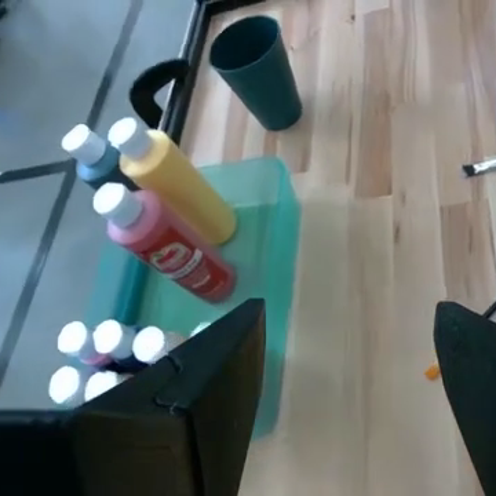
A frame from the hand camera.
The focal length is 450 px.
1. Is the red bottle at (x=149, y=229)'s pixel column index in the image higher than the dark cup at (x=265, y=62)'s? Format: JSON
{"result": "no"}
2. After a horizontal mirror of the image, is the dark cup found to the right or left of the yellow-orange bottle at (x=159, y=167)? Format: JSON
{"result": "left"}
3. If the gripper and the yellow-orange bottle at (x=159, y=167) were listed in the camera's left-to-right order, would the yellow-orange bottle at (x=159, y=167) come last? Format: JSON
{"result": "no"}
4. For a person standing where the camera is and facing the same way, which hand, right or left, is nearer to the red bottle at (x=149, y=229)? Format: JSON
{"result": "left"}
